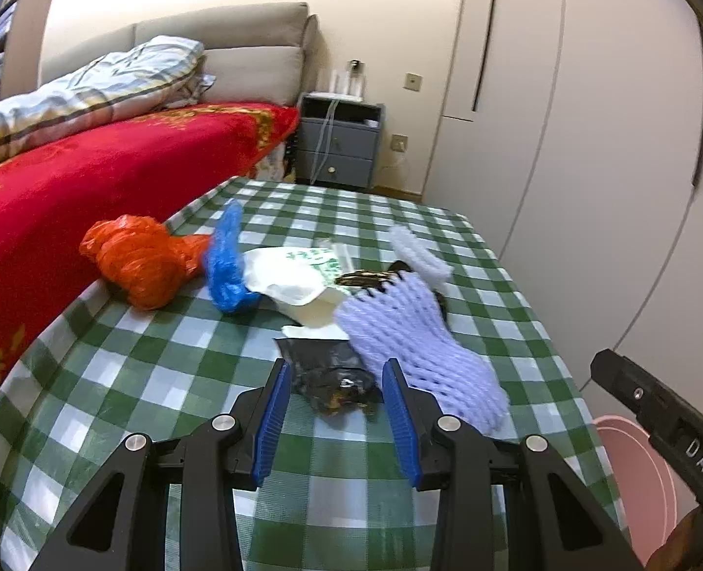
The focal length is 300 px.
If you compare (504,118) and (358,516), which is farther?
(504,118)

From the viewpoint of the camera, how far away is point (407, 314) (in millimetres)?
214

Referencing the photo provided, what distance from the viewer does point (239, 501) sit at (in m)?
0.12

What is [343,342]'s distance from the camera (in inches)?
8.42

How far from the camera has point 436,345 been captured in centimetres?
21.0

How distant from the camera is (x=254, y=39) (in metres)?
0.90

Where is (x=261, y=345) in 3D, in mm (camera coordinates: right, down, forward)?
(-69, 46, 222)

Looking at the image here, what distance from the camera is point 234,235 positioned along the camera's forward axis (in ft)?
0.79

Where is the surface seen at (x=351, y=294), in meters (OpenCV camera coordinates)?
(0.000, 0.007, 0.234)

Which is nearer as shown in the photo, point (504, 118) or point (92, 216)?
point (92, 216)

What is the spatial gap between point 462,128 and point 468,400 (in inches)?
46.80

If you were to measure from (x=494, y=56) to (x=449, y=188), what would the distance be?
0.60m

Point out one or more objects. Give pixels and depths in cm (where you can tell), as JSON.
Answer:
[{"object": "grey nightstand", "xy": [340, 141], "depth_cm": 109.5}, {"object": "red blanket", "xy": [69, 178]}, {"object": "white foam net", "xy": [418, 248]}, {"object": "white bag", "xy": [288, 275], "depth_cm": 25.1}, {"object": "green checked table", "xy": [142, 388], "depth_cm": 16.2}, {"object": "blue bag", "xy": [228, 265], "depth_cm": 22.1}]

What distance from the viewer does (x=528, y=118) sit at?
0.61 metres

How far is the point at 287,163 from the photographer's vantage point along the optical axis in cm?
101.2

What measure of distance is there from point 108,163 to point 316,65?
133.5 centimetres

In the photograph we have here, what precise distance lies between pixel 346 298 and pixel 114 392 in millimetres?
191

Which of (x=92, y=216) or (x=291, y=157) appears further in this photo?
(x=291, y=157)
